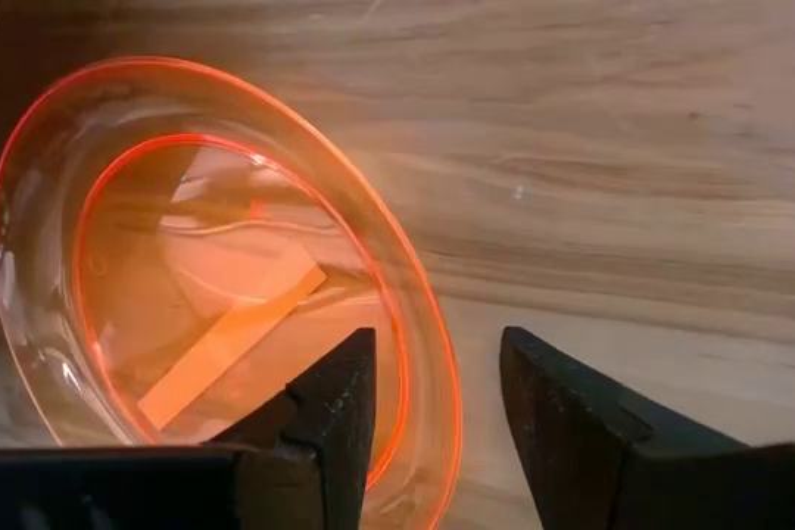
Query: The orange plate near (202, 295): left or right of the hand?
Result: left
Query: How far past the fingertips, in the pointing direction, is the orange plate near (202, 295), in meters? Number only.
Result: 0.035
